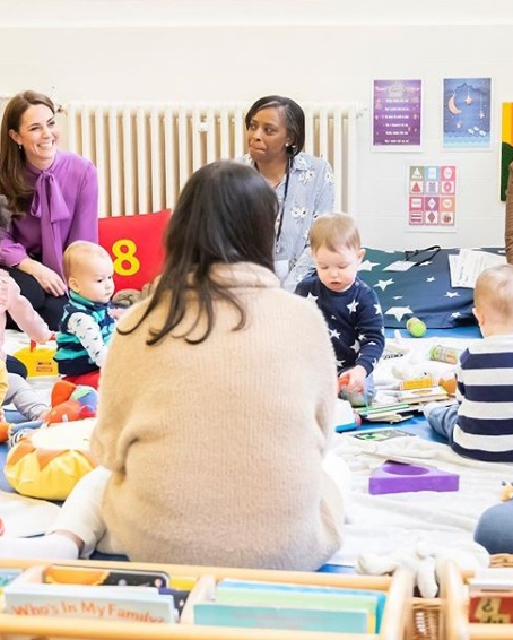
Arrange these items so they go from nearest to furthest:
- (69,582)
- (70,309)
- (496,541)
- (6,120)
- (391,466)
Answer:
(69,582), (496,541), (391,466), (70,309), (6,120)

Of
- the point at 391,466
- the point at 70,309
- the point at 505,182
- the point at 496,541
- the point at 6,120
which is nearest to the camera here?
the point at 496,541

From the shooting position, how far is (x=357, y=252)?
10.3ft

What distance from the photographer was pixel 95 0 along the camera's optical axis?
511 cm

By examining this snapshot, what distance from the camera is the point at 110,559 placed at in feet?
6.99

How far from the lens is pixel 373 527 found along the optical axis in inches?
90.6

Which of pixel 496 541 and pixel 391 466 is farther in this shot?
pixel 391 466

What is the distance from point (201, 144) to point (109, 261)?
6.87 feet

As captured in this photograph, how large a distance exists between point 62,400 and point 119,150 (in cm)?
236

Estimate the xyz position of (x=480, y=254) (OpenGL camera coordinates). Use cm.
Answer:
(92, 27, -460)

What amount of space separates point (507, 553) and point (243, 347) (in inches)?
28.5

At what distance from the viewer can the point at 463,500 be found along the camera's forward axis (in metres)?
2.45

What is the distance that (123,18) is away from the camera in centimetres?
512

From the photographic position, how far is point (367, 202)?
514 cm

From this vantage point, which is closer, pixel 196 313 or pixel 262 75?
pixel 196 313

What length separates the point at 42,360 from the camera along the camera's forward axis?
12.1 feet

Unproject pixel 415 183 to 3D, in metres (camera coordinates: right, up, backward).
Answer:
(0.72, 0.62, -5.10)

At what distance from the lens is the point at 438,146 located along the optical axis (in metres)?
5.05

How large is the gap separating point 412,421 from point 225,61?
255 cm

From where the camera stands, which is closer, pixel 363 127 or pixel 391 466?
pixel 391 466

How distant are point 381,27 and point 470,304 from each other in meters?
1.45

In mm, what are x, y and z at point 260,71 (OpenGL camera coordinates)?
(18, 1124, -5071)

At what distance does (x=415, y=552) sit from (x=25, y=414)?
4.80ft
